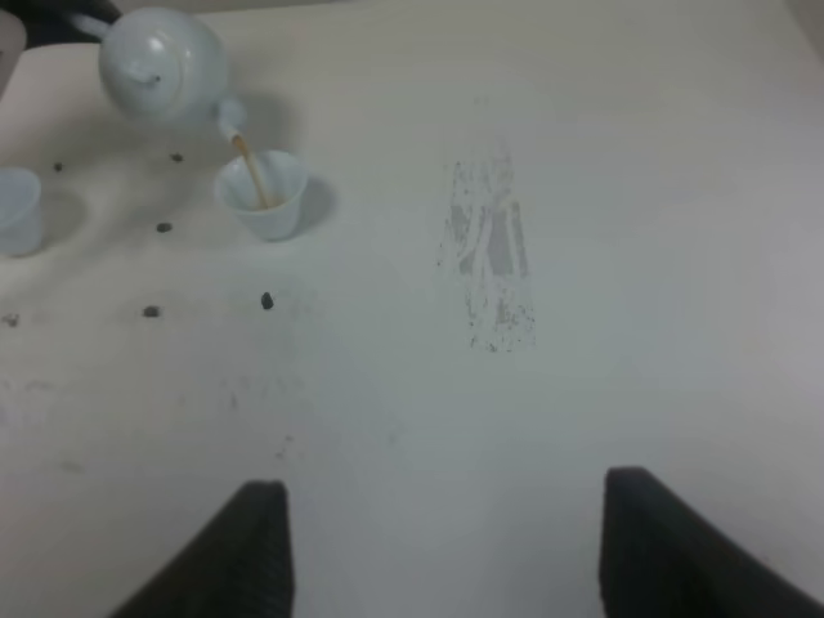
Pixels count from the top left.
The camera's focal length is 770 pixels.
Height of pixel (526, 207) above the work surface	0.00 m
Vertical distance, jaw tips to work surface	0.24 m
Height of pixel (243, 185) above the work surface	0.03 m
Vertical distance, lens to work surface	0.35 m
